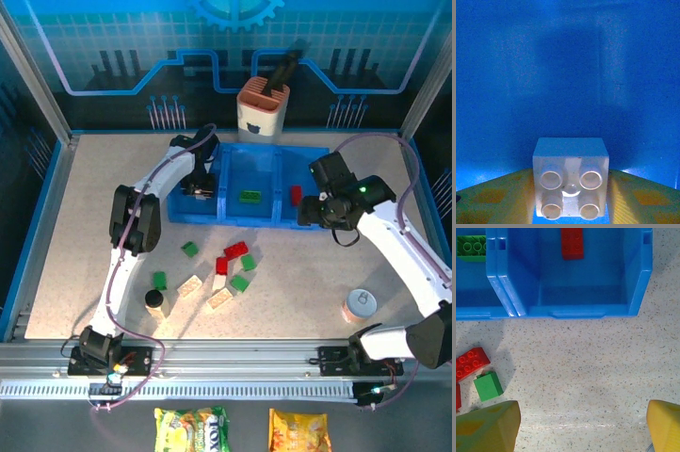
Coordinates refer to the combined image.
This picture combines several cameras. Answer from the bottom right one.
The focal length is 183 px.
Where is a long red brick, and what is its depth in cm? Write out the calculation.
Pixel: (466, 364)
Endpoints: (460, 355), (471, 373)
Apparent span = sqrt((471 - 460)^2 + (373 - 355)^2) = 21 px
Real span: about 3.2 cm
Distance from the camera = focal length * real span / apparent span = 183 * 3.2 / 21 = 27.9 cm
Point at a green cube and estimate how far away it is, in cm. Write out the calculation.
Pixel: (488, 386)
Endpoints: (483, 374), (492, 398)
Apparent span = sqrt((492 - 483)^2 + (398 - 374)^2) = 26 px
Real span: about 4.0 cm
Distance from the camera = focal length * real span / apparent span = 183 * 4.0 / 26 = 28.2 cm
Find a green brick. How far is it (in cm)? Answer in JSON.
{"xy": [471, 247], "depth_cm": 27.3}
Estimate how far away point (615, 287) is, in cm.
28.0
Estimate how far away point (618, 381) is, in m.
0.287
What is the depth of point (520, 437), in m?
0.299
